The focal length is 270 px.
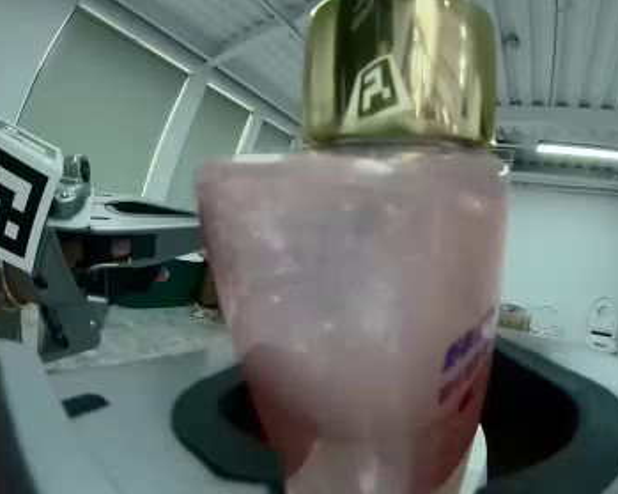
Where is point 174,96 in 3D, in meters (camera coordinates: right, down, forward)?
(-1.700, -1.668, 2.920)

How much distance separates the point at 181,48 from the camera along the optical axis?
262.4 centimetres

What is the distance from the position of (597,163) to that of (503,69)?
7.033 feet

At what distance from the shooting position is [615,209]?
75.40 inches

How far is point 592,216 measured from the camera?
214.7cm

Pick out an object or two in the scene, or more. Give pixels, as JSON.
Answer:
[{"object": "bottle", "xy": [369, 326]}]

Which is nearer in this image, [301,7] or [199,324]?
[301,7]

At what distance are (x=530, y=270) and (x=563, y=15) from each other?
3023mm

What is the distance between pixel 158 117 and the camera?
2913mm

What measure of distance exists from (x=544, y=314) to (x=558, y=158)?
209.6 cm

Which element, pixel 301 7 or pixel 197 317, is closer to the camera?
pixel 301 7

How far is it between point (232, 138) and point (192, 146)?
0.566m

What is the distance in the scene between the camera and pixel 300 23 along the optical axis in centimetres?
169.9

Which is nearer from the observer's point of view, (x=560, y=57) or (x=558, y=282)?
(x=560, y=57)

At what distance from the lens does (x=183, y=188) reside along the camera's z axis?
337.6 centimetres

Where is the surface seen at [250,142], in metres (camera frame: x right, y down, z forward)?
(-0.849, -1.385, 3.607)

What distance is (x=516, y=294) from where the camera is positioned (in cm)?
281.7

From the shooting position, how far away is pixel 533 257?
2693mm
